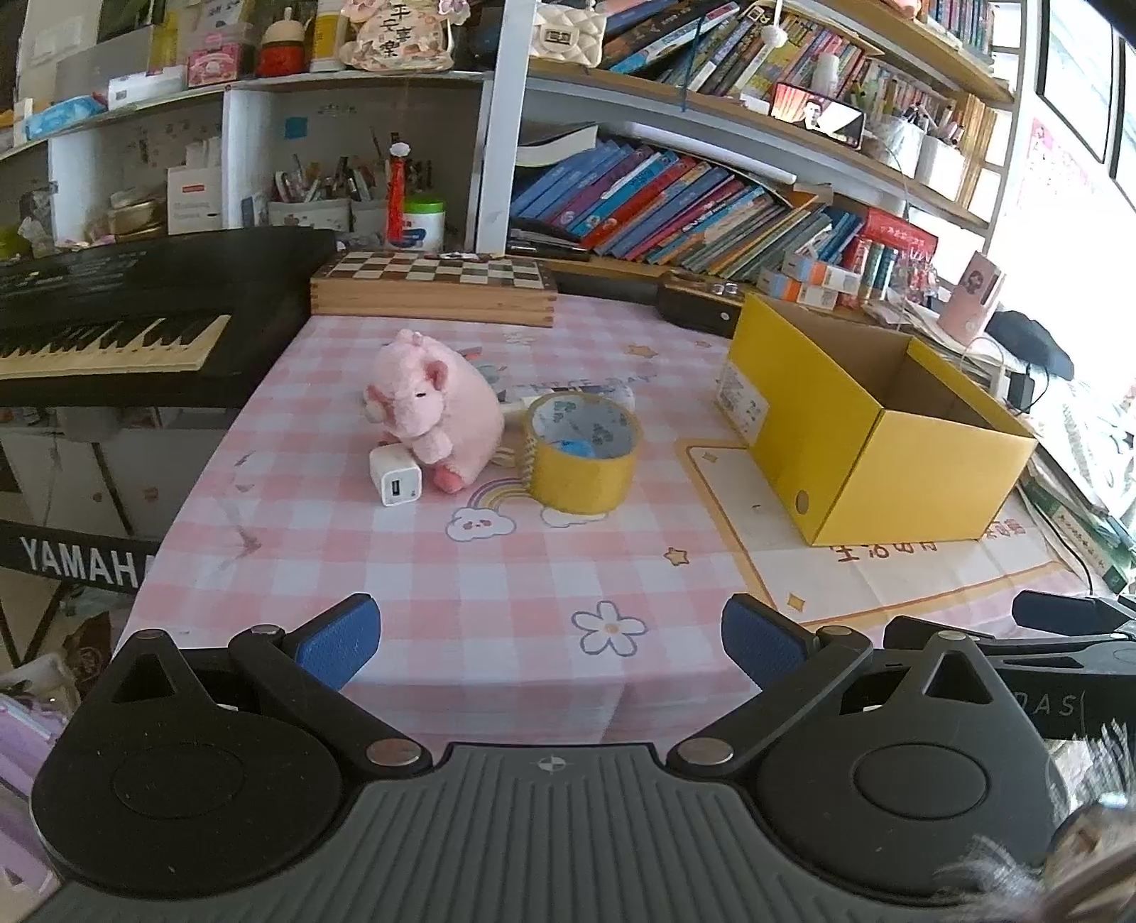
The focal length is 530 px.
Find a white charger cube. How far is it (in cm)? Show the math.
Pixel: (395, 476)
Edges: (389, 444), (402, 503)
Span in pixels = √((402 − 389)² + (503 − 444)²) = 60 px
Actual span ≈ 3.9 cm
Distance = focal length × actual span ÷ span in pixels = 530 × 3.9 ÷ 60 = 34.5 cm
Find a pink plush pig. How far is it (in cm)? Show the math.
Pixel: (437, 400)
Edges: (400, 443), (473, 366)
Span in pixels = √((473 − 400)² + (443 − 366)²) = 106 px
Actual span ≈ 6.6 cm
Distance = focal length × actual span ÷ span in pixels = 530 × 6.6 ÷ 106 = 33.0 cm
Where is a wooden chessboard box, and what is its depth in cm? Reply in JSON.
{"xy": [433, 287], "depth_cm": 56.7}
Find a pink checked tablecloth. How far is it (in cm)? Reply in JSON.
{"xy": [441, 568], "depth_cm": 29.5}
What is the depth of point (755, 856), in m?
0.04
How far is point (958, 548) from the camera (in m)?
0.38
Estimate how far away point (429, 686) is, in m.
0.24
